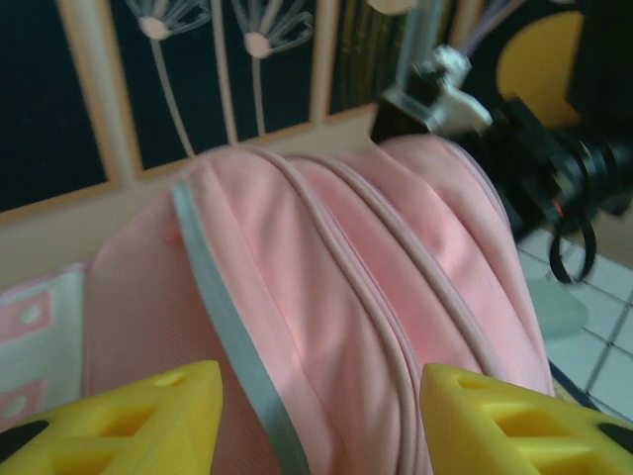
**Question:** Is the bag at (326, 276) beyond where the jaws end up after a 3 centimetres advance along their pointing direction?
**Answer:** Yes.

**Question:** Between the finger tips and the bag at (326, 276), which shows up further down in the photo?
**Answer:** The finger tips.

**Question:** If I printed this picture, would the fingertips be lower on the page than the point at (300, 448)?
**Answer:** No.

